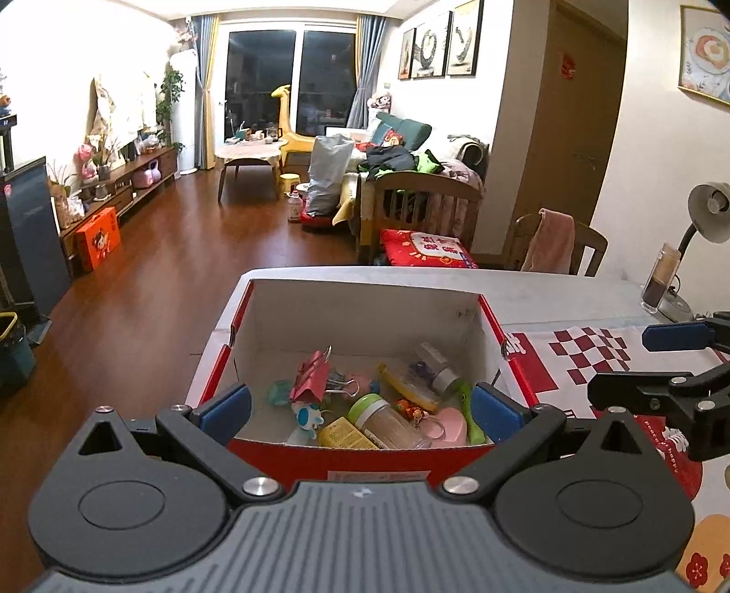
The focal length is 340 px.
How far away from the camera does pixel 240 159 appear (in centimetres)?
282.3

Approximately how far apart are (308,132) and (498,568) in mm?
5072

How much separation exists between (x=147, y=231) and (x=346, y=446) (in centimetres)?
285.2

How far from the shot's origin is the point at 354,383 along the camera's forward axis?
1.184 feet

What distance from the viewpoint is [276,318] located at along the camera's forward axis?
407mm

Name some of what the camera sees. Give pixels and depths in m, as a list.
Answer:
- bench (570, 292): 0.665 m
- box (365, 456): 0.220 m

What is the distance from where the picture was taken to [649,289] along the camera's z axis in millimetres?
638

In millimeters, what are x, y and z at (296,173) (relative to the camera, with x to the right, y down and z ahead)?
(-809, -1651, 3996)

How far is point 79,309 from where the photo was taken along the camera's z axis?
59.22 inches

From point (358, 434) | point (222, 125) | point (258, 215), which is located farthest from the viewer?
point (222, 125)

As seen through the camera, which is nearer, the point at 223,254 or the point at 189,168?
the point at 223,254

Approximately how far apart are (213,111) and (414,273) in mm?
4634

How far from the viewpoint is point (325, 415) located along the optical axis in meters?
0.349

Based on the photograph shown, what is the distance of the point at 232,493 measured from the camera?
0.059m

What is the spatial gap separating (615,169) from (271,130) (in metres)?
3.768

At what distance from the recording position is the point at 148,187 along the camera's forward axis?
288.3 centimetres

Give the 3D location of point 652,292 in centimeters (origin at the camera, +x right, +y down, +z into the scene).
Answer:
(73.5, -3.3, 63.2)
